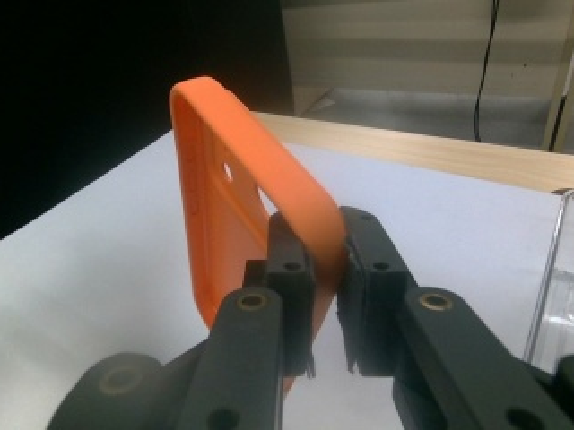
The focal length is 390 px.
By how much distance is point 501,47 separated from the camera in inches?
49.78

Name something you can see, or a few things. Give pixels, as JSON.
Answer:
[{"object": "case", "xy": [248, 199]}]

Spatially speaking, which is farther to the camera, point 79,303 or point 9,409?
point 79,303

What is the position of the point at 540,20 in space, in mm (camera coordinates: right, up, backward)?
(765, 587, -1170)

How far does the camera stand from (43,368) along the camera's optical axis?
0.32 meters

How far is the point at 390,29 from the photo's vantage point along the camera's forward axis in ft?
4.62

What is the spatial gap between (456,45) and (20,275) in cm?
141.1

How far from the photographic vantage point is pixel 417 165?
45.9 cm

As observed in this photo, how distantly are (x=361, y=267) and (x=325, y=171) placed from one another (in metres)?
0.38

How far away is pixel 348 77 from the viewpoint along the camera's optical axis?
1615mm

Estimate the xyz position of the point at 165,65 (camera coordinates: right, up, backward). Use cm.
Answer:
(-35.9, 44.4, -114.8)

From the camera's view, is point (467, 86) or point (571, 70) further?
point (467, 86)

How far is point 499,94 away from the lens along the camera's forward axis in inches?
53.74

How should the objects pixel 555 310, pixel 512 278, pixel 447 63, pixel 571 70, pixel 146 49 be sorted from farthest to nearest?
pixel 447 63, pixel 571 70, pixel 146 49, pixel 512 278, pixel 555 310

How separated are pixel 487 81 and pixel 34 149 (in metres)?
1.38

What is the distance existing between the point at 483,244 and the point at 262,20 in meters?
1.20

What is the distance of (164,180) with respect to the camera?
51.4 cm

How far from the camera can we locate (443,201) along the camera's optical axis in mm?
371
